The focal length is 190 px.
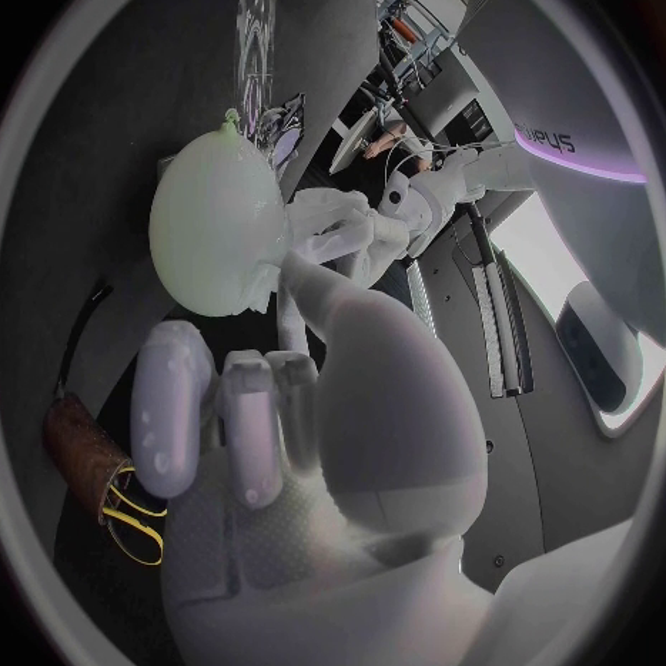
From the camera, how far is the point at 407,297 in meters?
2.301

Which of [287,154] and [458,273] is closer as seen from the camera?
[287,154]

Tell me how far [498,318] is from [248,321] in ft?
2.971

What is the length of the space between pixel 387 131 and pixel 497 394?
4.842 feet

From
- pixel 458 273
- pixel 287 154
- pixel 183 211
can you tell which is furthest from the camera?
pixel 458 273

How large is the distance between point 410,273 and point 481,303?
2426mm

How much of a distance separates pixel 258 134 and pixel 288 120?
0.097 m

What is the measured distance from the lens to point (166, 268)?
0.434 feet

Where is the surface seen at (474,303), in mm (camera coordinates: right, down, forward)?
(1367, -232, 1567)

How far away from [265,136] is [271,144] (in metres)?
0.044

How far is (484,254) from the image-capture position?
52.7 cm

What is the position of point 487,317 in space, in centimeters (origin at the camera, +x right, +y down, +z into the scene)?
(48.7, -4.0, 49.5)

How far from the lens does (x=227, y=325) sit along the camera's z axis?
26.52 inches

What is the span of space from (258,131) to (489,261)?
0.709 metres

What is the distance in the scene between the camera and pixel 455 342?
1.602m

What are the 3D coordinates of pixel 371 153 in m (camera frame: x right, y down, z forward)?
(0.277, -1.008, 1.112)

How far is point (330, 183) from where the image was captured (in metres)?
2.077

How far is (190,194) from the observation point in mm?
112

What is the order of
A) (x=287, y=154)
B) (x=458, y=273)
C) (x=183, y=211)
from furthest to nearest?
1. (x=458, y=273)
2. (x=287, y=154)
3. (x=183, y=211)

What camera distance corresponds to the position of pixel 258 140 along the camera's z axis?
22.8cm

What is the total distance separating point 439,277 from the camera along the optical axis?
7.106 ft
